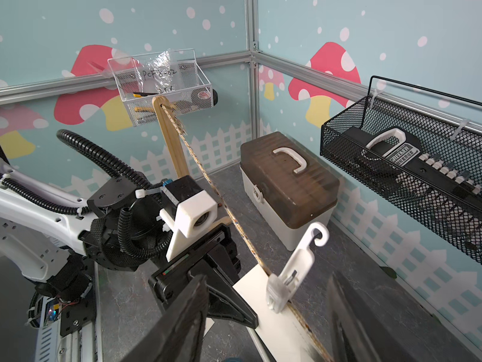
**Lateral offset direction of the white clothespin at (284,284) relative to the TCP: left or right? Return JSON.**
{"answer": "right"}

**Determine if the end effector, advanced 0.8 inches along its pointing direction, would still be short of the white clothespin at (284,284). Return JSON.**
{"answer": true}

